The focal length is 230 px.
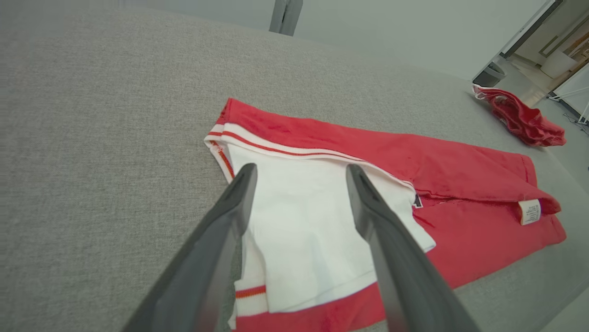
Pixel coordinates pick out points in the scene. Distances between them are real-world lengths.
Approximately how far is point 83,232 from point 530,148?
26.24 inches

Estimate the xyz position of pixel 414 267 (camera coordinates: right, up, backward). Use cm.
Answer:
(3.3, -3.0, -6.1)

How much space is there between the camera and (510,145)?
387 millimetres

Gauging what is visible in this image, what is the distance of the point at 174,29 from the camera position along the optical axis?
277mm

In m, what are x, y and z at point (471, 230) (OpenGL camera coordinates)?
(0.176, -0.072, -0.217)

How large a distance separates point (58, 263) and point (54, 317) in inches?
1.07

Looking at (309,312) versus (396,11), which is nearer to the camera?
(309,312)

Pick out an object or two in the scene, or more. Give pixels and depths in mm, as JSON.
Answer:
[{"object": "white panel", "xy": [313, 230], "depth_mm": 153}]

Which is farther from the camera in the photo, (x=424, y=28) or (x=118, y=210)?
(x=424, y=28)

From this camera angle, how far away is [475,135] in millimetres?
355

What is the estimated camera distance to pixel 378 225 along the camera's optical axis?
0.242ft

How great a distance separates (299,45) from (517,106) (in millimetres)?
425

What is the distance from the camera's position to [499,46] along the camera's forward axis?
93.6cm

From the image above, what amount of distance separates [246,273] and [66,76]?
22.5cm

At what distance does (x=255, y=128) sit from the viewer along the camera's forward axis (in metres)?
0.186

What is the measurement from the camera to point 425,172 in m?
0.229

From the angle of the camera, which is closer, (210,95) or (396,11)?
(210,95)

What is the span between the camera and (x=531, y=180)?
29.9 centimetres
